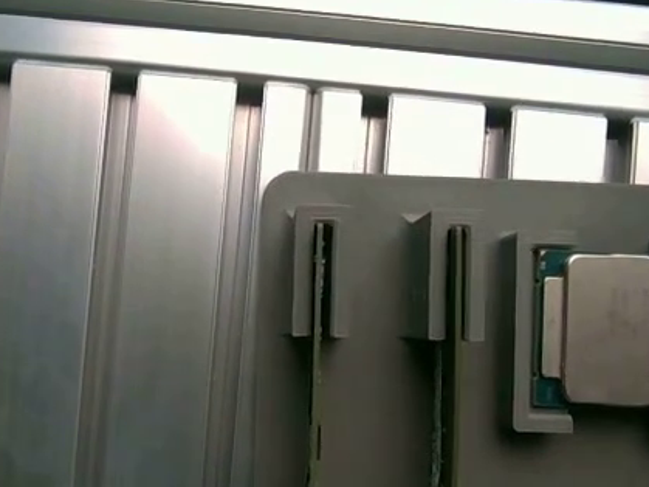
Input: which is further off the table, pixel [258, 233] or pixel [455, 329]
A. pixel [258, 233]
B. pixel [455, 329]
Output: B
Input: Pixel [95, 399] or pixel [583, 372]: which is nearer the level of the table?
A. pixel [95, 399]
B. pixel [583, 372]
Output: A
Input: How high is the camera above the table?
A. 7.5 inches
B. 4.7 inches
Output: A
